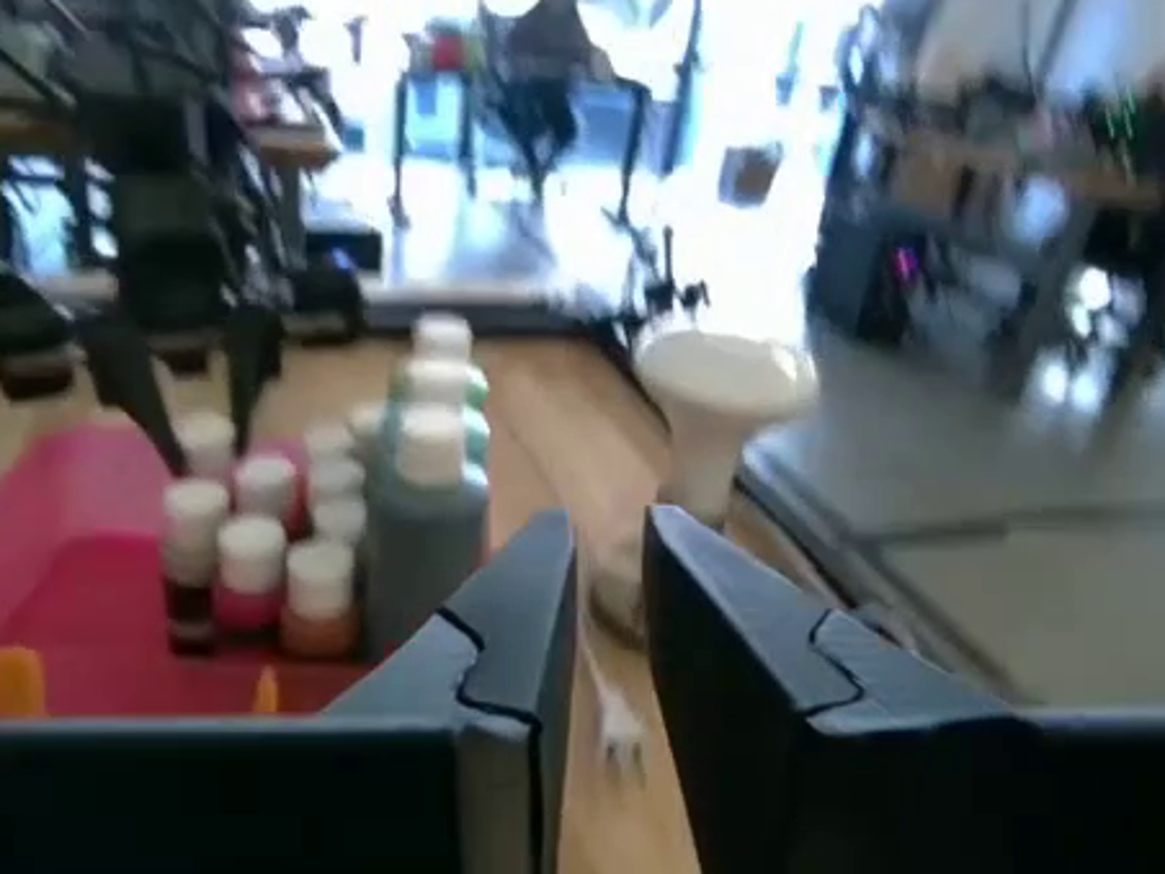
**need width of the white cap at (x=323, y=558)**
Roughly 2.6 cm

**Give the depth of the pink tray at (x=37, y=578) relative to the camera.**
Roughly 45.4 cm

